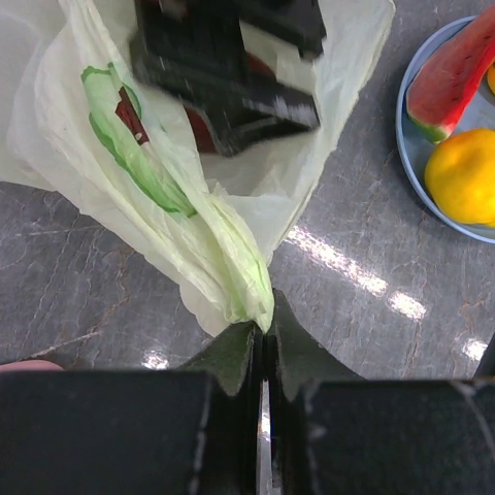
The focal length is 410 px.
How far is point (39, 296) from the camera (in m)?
0.288
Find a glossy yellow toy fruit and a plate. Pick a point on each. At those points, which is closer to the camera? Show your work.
Glossy yellow toy fruit: at (476, 169), depth ≈ 29.1 cm
Plate: at (486, 112), depth ≈ 36.4 cm
Depths: 29.1 < 36.4
Closer to the camera: glossy yellow toy fruit
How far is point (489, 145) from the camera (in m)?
0.294
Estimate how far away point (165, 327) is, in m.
0.304
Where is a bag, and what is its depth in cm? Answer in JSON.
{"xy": [208, 219], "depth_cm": 11.4}
